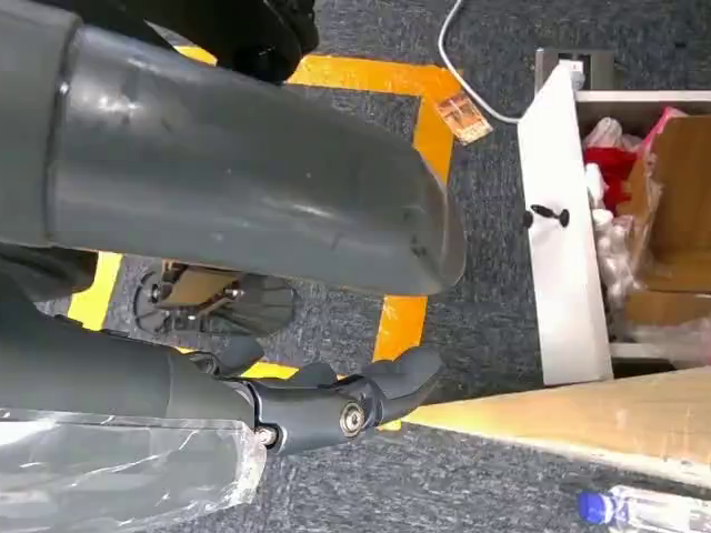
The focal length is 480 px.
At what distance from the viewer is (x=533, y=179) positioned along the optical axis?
0.729 metres

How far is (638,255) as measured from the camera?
1.892 feet

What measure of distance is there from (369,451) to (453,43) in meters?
0.677

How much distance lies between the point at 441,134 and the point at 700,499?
0.601 m

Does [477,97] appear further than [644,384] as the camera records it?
Yes

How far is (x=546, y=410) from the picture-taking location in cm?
13.7

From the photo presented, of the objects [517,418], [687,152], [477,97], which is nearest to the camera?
[517,418]

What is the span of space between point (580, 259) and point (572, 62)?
39.9 centimetres

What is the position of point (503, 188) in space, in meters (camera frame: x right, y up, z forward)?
(0.226, 0.121, 0.762)

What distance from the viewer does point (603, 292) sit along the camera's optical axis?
601 mm

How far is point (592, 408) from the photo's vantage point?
11.0 centimetres

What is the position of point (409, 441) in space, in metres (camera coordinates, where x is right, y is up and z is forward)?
(0.072, -0.239, 0.661)

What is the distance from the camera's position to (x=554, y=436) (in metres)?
0.129

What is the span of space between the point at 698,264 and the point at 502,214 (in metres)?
0.247

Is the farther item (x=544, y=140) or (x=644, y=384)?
(x=544, y=140)

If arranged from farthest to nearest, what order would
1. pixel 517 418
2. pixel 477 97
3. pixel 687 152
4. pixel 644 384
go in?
1. pixel 477 97
2. pixel 687 152
3. pixel 517 418
4. pixel 644 384

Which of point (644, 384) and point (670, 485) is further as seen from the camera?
point (670, 485)

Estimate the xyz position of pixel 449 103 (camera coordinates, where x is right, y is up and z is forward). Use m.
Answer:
(0.152, 0.267, 0.806)

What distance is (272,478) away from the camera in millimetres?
646

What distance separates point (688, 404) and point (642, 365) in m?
0.585

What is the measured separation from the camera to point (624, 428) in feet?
0.314

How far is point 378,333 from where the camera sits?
0.699 meters

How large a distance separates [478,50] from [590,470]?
66.8cm
